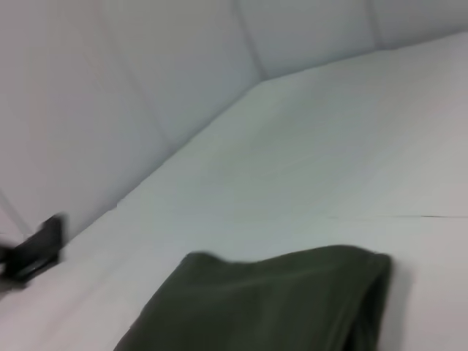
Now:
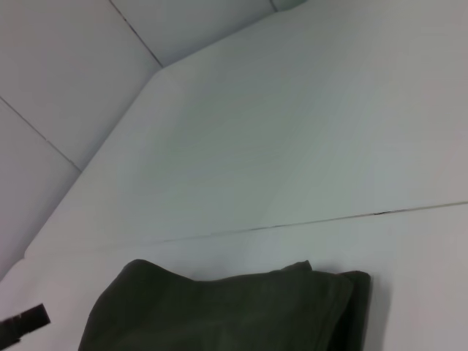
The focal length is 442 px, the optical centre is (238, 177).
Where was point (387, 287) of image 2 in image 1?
[410, 269]
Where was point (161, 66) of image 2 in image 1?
[267, 77]
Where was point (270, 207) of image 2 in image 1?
[331, 200]
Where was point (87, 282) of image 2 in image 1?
[167, 230]
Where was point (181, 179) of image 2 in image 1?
[262, 168]
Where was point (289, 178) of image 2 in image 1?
[354, 182]
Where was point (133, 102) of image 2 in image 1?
[234, 103]
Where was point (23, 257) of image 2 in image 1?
[116, 205]
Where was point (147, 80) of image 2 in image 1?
[250, 88]
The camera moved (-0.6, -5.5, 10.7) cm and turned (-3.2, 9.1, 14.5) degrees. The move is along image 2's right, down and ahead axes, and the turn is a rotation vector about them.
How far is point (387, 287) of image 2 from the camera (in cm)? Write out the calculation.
Same point in image 1: (410, 269)
Lens distortion: small
Without the rotation = (410, 269) rotated by (3.2, -9.1, -14.5) degrees = (346, 205)
Shift in y = 205 - 287 = -82 px
Pixels from centre = 205 - 177 = 28 px
Depth = (focal length * move down - pixels from centre * move ahead) / shift = (442 * (-5.5) - 28 * 10.7) / (-82) = (-2431 - 299.6) / (-82) = -2730.6 / (-82) = 33.3 cm
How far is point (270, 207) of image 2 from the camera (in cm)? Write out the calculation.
Same point in image 1: (331, 200)
Lens distortion: small
Without the rotation = (331, 200) rotated by (3.2, -9.1, -14.5) degrees = (260, 161)
Shift in y = 161 - 207 = -46 px
Pixels from centre = 161 - 177 = -16 px
Depth = (focal length * move down - pixels from centre * move ahead) / shift = (442 * (-5.5) - (-16) * 10.7) / (-46) = (-2431 - (-171.2)) / (-46) = -2259.8 / (-46) = 49.1 cm
